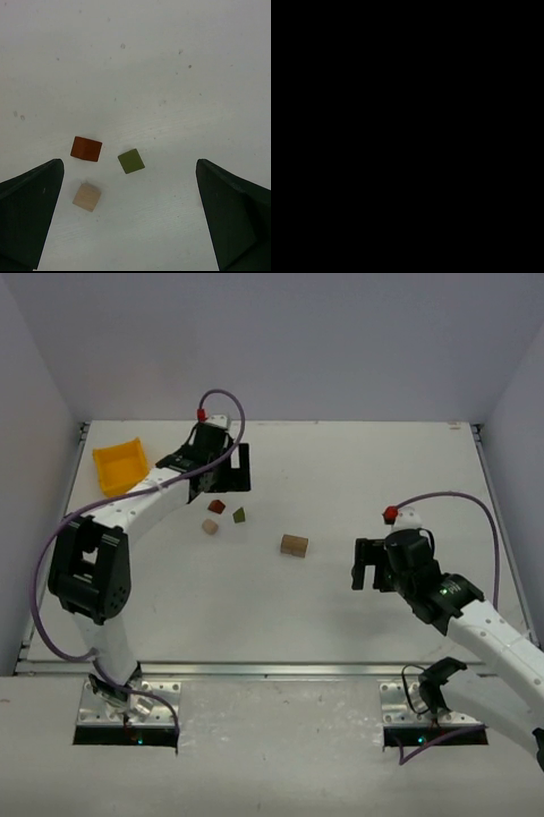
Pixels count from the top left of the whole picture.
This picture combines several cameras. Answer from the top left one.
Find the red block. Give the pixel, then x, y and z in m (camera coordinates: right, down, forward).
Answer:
[86,148], at (-0.066, 0.017, 0.299)

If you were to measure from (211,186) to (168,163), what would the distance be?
0.211m

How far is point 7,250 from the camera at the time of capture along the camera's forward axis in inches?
3.42

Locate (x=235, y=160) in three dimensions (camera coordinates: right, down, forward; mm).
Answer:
(156, 38, 339)

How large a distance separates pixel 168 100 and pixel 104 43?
0.420ft

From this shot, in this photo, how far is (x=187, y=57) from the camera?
0.341 m

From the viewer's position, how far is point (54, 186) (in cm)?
13.5

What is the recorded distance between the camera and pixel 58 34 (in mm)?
322

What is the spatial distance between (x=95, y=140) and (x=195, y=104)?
0.161 m

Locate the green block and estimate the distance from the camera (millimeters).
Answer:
(131, 161), 305 millimeters

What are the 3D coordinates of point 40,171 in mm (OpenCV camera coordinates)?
(-50, 19, 117)

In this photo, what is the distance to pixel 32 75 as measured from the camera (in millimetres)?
314

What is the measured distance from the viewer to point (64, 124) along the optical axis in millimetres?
315

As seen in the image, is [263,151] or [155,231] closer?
[155,231]

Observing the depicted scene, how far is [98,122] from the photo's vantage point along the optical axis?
1.051 ft

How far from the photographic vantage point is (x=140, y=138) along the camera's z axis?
1.069 feet

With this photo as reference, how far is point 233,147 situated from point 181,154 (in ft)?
0.282

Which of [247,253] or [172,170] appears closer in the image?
[247,253]

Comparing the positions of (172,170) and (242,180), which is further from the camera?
(172,170)

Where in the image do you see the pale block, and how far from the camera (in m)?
(86, 196), 0.286 m
